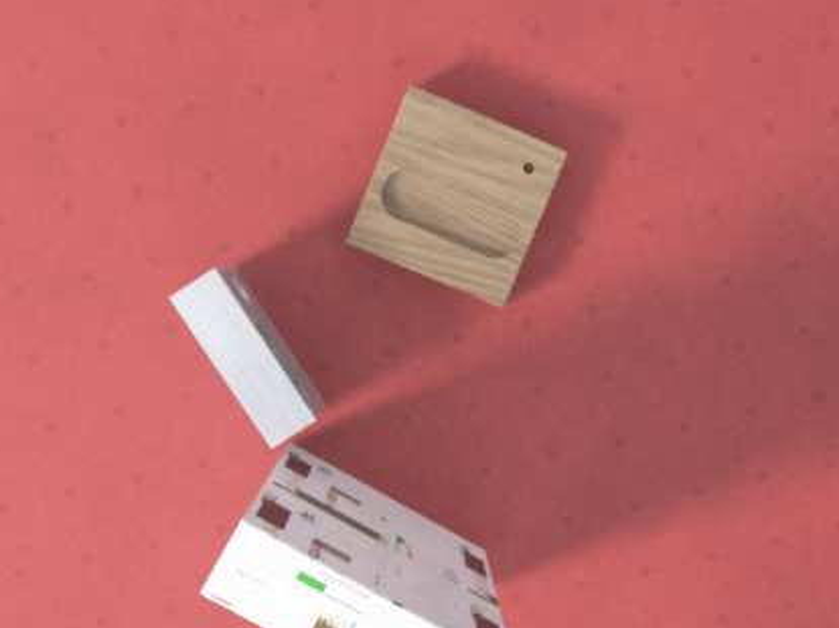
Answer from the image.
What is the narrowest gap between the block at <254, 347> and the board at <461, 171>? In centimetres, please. 5
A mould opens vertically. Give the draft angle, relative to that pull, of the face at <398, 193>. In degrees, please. 90
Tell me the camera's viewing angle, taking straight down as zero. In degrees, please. 3
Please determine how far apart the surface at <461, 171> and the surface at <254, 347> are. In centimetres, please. 12
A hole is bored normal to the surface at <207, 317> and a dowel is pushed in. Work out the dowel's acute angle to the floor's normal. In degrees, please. 0
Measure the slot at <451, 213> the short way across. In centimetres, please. 2
